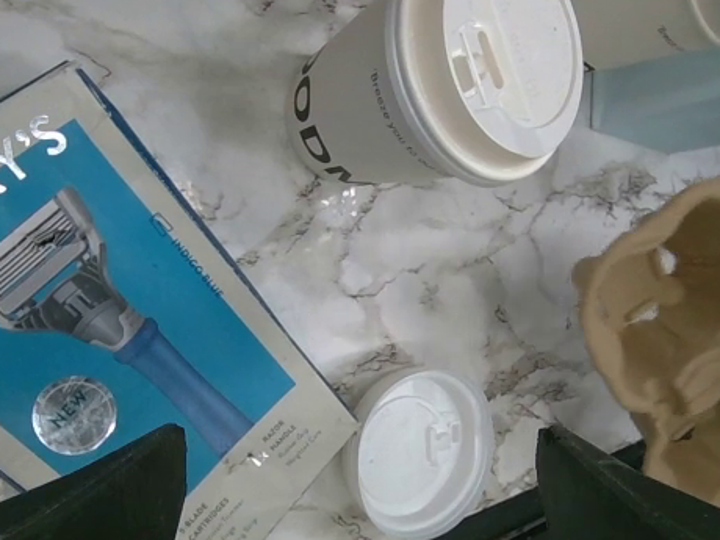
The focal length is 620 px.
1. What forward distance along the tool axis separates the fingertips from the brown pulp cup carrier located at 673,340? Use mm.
Along where the gripper points, the separation between its tips and the brown pulp cup carrier located at 673,340 is 134 millimeters.
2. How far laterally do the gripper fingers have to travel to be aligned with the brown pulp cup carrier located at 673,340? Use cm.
To be in line with the brown pulp cup carrier located at 673,340, the fingertips should slide 15.8 centimeters to the right.
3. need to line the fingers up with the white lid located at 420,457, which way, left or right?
From the hand's current position, the white lid located at 420,457 is to the right.
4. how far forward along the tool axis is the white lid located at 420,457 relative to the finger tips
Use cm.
Only counting the approach direction, the white lid located at 420,457 is forward of the fingertip plane by 9.3 centimeters.
